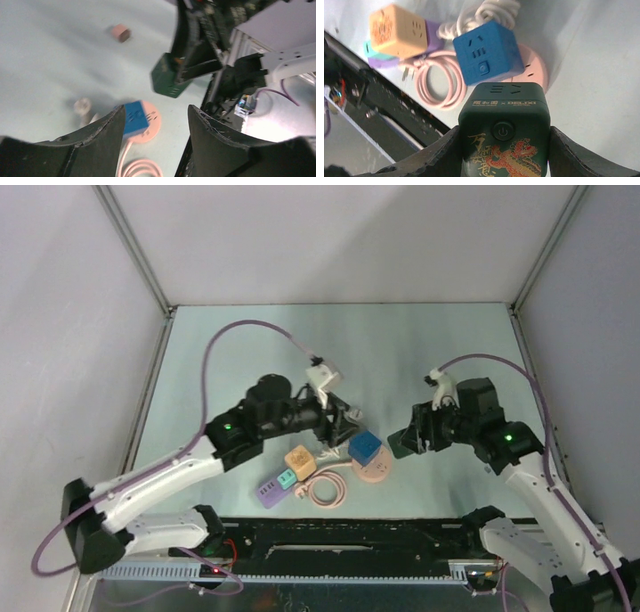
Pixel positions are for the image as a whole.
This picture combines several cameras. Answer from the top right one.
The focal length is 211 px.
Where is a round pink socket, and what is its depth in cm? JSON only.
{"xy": [534, 67], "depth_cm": 27.7}
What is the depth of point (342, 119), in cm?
49.2
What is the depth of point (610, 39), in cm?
26.3
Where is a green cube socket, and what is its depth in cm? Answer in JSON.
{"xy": [507, 109], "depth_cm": 12.4}
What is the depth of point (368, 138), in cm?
45.7
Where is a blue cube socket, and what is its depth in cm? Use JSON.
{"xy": [488, 53], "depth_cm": 23.0}
